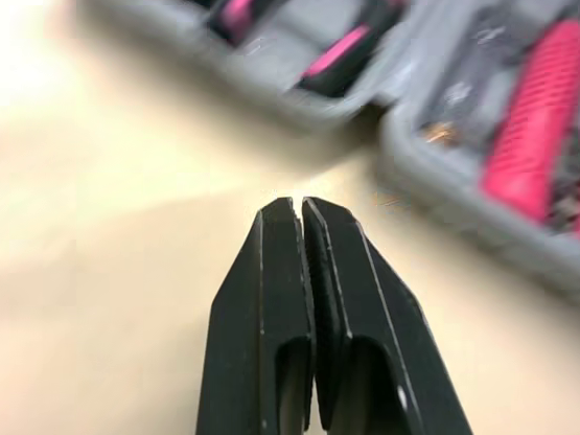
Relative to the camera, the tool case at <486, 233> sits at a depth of 124 mm.
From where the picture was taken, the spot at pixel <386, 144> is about 129 mm away.
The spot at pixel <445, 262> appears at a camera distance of 122 mm.
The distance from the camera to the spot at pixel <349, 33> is 145 mm.
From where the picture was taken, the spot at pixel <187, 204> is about 118 mm away.
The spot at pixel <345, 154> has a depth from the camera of 134 mm.
